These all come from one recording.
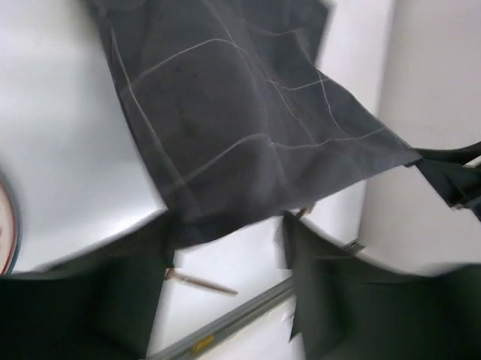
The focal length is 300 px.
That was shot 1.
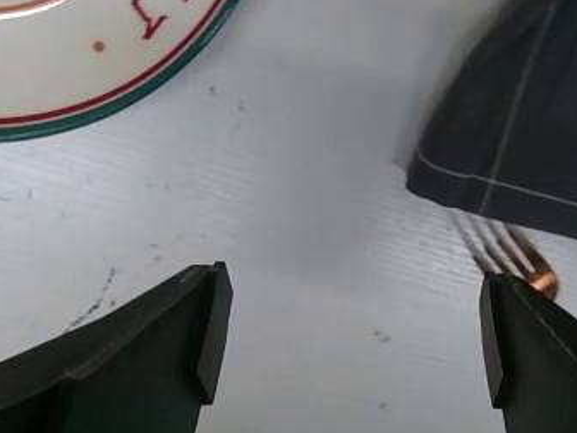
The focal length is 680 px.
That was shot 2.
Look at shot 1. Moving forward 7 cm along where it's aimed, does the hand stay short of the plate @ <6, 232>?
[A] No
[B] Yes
A
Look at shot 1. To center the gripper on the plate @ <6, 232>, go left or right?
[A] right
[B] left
B
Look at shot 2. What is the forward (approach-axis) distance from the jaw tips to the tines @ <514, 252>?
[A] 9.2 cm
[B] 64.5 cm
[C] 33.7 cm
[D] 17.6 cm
A
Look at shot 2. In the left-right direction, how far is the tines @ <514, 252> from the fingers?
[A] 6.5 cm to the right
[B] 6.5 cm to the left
A
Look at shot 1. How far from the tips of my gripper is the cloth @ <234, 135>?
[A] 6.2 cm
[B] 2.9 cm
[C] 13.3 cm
A
